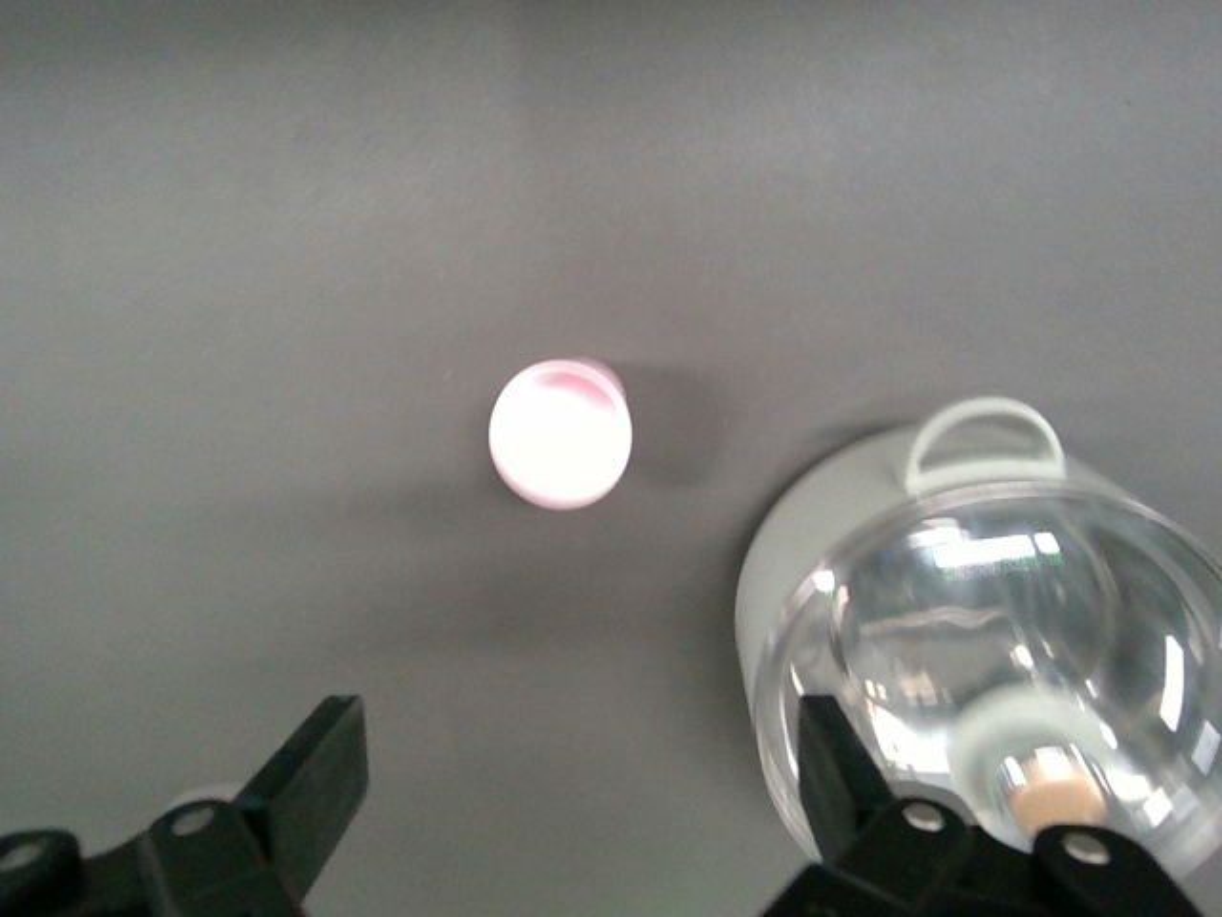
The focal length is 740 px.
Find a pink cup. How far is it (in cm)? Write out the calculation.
Position in the image: (560, 432)
Edge pixels: (559, 360), (559, 509)
Size in pixels = 509 - 360 = 149 px
Physical size ≈ 8.6 cm
Depth = focal length · physical size / size in pixels = 740 · 8.6 / 149 = 42.7 cm
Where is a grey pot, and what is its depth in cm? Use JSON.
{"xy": [991, 633], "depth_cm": 44.9}
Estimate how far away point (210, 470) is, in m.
0.512
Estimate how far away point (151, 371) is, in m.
0.497
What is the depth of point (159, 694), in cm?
56.4
